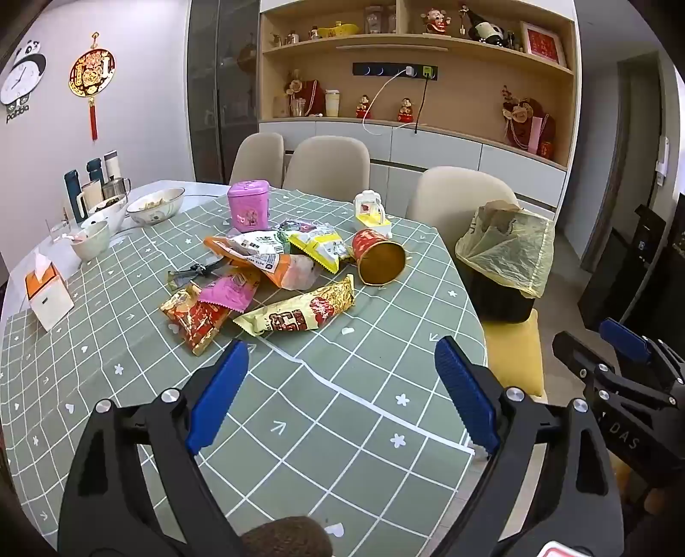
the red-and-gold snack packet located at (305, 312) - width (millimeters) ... 42
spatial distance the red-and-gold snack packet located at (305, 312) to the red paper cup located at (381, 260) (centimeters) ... 14.0
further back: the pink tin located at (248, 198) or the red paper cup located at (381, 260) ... pink tin
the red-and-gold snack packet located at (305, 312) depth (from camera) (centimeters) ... 29.9
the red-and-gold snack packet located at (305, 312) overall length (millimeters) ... 138
